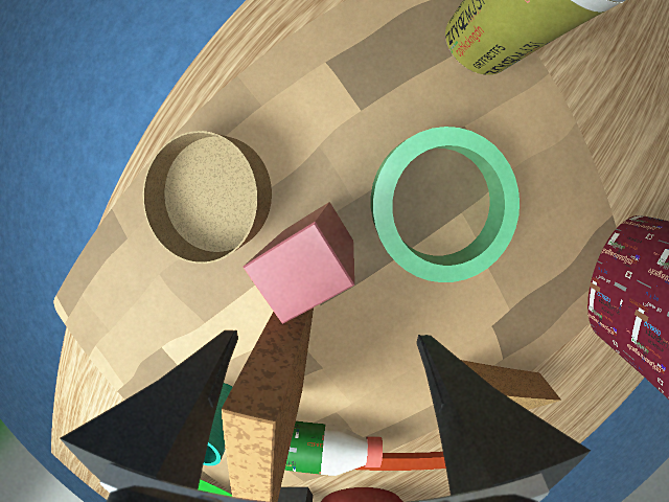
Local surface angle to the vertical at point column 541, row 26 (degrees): 0
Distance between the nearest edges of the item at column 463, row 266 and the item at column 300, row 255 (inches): 0.7
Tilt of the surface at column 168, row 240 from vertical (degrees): 0
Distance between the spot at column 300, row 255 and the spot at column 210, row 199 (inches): 4.5
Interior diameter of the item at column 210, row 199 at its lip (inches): 3.3
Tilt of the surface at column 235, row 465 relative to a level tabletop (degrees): 0
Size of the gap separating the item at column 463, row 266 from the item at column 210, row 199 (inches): 2.7
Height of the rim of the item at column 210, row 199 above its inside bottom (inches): 1.0
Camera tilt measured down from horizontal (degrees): 75
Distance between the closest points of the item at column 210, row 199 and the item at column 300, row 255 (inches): 0.6
